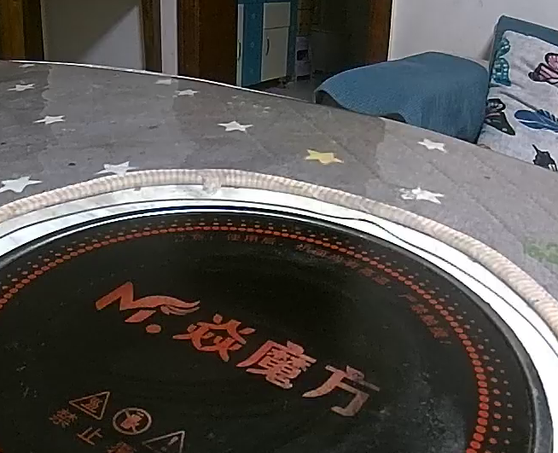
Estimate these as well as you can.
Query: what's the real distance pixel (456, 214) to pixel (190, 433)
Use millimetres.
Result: 236 millimetres
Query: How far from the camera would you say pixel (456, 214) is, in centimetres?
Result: 37.2 centimetres
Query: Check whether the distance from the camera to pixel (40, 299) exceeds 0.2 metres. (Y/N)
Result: Y
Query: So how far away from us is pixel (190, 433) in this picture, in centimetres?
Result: 19.2 centimetres
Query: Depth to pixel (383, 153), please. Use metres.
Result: 0.455 metres
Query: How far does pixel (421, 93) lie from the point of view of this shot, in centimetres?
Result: 129.0 centimetres
